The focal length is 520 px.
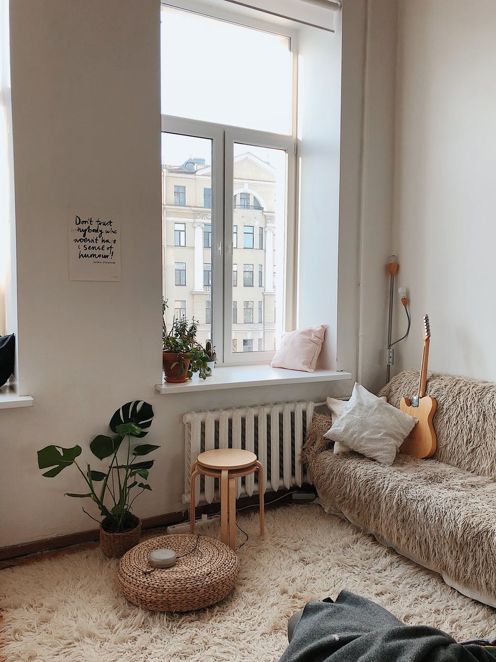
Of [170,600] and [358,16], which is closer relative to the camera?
[170,600]

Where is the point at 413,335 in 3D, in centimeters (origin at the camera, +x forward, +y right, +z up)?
(316, 100, -3)

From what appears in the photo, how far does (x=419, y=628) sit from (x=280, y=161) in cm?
285

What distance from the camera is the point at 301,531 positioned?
2613mm

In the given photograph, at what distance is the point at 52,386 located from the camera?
238 cm

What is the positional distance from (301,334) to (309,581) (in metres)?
1.44

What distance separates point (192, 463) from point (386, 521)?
3.16 ft

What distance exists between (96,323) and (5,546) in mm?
1063

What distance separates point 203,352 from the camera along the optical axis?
2.85 meters

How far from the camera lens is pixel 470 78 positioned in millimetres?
2736

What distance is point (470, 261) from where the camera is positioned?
276 centimetres

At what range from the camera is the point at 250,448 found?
9.20 feet

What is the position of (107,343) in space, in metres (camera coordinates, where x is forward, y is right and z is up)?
(2.49, -0.67, -0.06)

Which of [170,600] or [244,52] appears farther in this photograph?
[244,52]

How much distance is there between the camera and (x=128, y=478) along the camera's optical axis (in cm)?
258

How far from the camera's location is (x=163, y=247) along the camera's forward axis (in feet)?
9.96

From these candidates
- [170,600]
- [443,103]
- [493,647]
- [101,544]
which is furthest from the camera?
[443,103]

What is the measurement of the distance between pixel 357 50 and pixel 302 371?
6.24 ft

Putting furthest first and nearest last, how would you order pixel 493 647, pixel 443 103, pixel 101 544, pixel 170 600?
pixel 443 103 → pixel 101 544 → pixel 170 600 → pixel 493 647

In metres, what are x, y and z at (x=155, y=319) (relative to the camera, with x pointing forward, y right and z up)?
(2.61, -0.46, 0.06)

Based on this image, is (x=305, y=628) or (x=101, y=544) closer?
(x=305, y=628)

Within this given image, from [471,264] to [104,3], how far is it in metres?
2.18

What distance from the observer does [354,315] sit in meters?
3.19
